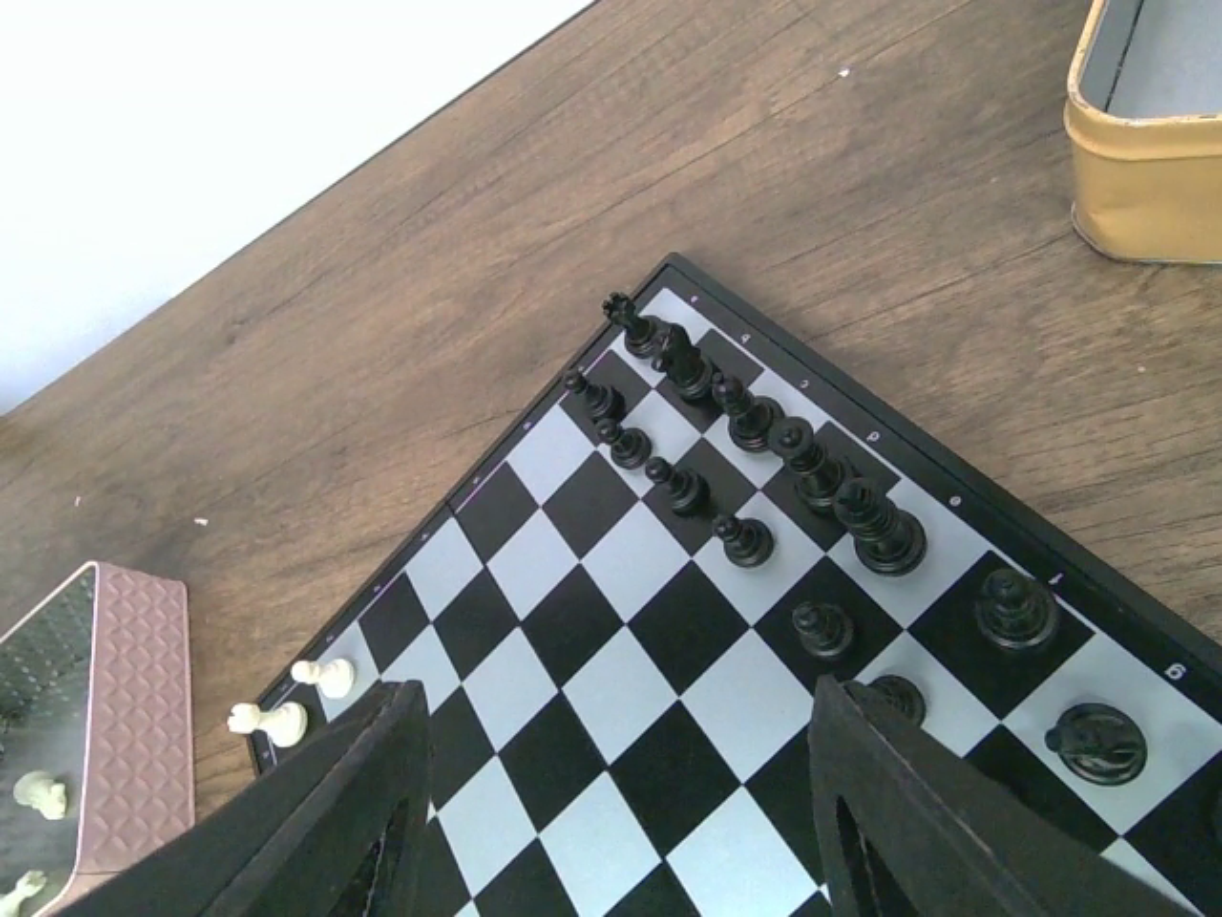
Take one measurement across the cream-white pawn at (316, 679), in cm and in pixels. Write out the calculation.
Real size ~ 2.3 cm
Edges: (294, 679), (354, 679)
Size in the image = 354 - 294 = 60 px
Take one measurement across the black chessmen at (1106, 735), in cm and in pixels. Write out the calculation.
Real size ~ 1.7 cm
Edges: (1074, 772), (1125, 716)
Size in the image = sqrt((1125 - 1074)**2 + (772 - 716)**2) = 76 px
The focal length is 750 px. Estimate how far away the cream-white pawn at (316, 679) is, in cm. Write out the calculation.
Distance = focal length * real size / size in the image = 750 * 2.3 / 60 = 28.7 cm
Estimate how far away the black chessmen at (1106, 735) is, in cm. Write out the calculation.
Distance = focal length * real size / size in the image = 750 * 1.7 / 76 = 16.8 cm
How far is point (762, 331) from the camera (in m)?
0.27
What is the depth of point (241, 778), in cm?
34.4
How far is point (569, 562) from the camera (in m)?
0.27
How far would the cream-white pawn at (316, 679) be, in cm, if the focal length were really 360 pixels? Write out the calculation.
Distance = focal length * real size / size in the image = 360 * 2.3 / 60 = 13.8 cm
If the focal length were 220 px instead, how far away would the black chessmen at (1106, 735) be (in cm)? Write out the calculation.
Distance = focal length * real size / size in the image = 220 * 1.7 / 76 = 4.9 cm
